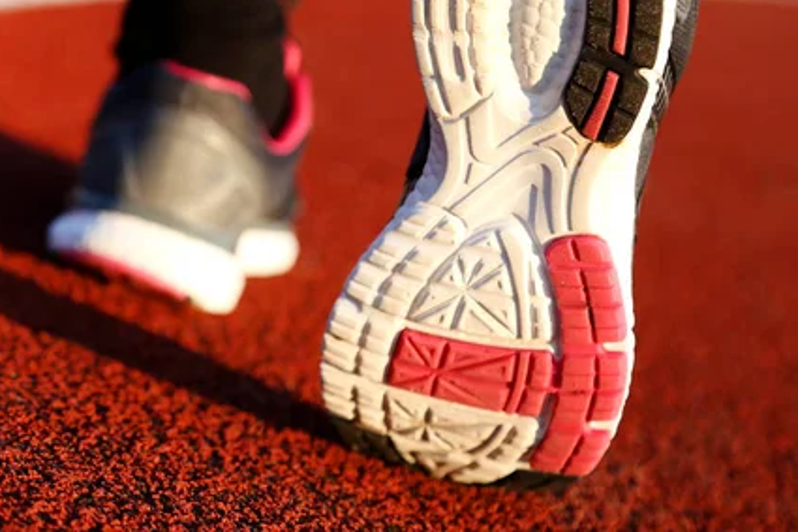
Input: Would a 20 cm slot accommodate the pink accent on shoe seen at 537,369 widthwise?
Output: Yes.
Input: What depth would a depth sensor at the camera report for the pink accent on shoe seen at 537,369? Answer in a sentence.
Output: The distance between the lens and the pink accent on shoe seen at 537,369 is 65.9 cm.
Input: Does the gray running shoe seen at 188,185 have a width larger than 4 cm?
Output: Yes.
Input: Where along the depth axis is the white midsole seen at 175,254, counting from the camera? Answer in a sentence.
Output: The distance between the lens and the white midsole seen at 175,254 is 77.9 cm.
